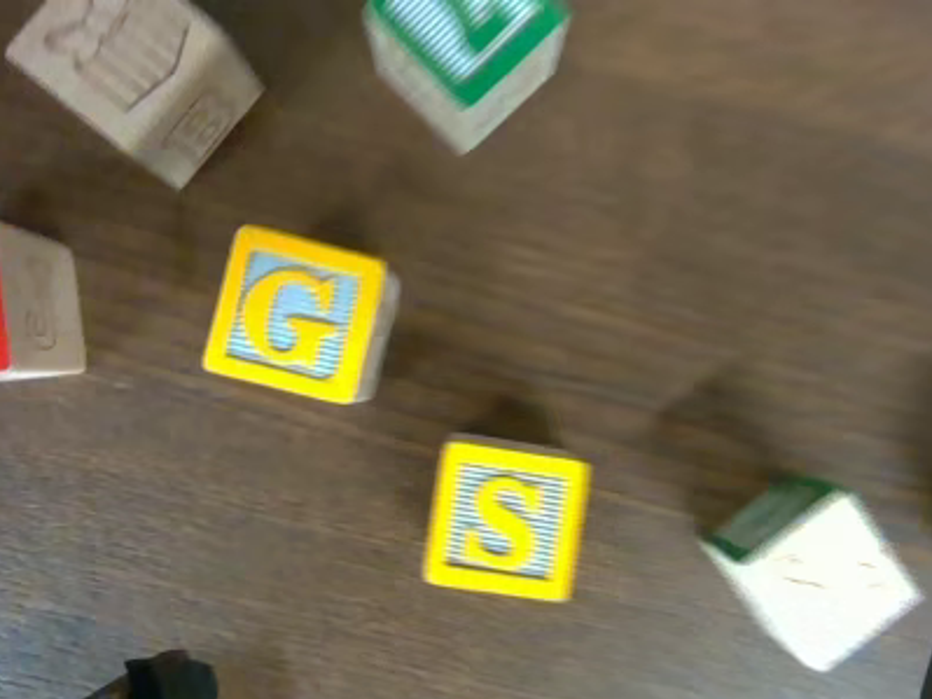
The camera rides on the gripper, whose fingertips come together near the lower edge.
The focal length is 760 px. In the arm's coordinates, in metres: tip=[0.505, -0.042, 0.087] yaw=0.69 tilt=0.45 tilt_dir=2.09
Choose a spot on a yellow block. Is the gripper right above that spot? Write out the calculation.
Yellow block: pixel (510, 487)
Going straight down, the gripper lands at: (512, 577)
Error right in the image ≈ 0.000 m
Error up in the image ≈ 0.020 m
Image right, in the arm's axes = (cos(yaw), sin(yaw)) = (cos(0.69), sin(0.69)) = (0.771, 0.637)
Image up, in the arm's axes = (-sin(yaw), cos(yaw)) = (-0.637, 0.771)
Move = error right × image right + error up × image up = 0.000 × (0.771, 0.637) + 0.020 × (-0.637, 0.771) = (-0.013, 0.015) m
Goal = tip + move = (0.505, -0.042) + (-0.013, 0.015) = (0.492, -0.027) m
Distance to move = √((-0.013)² + 0.015²) = 0.01985 m
Lined up (within 0.02 m)? 0.01985 < 0.02, so yes
